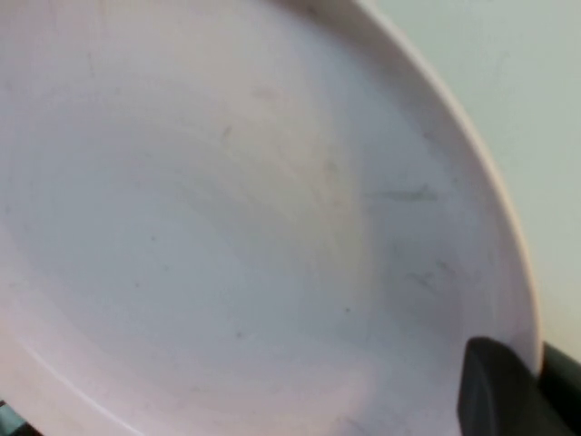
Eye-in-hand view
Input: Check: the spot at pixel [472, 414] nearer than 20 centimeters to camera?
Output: Yes.
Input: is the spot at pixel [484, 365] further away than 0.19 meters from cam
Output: No.
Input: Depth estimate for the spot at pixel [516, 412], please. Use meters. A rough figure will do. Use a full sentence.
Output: The distance from the camera to the spot at pixel [516, 412] is 0.08 meters.
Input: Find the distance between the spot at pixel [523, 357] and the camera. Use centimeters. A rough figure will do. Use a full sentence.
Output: The spot at pixel [523, 357] sits 10 centimeters from the camera.
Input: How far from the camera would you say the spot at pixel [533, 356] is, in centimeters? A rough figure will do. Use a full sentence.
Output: The depth of the spot at pixel [533, 356] is 10 centimeters.
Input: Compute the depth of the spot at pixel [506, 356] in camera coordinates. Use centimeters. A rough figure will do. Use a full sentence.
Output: The spot at pixel [506, 356] lies at roughly 10 centimeters from the camera.
